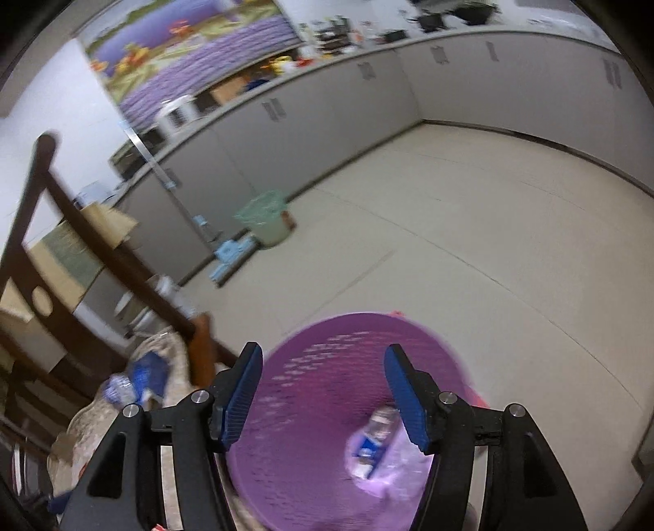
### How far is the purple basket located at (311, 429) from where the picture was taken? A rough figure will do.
around 29cm

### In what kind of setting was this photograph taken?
It was taken in a kitchen with grey cabinets and a pale floor.

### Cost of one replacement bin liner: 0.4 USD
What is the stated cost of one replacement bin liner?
0.4 USD

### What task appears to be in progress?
Placing or retrieving items in a basket

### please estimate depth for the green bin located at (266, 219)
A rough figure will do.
around 117cm

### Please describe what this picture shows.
Two black gripper fingers with blue pads are positioned over a purple perforated basket holding a packaged item, with a wooden chair, a mop, a small green bin and a curved run of grey cabinets beyond.

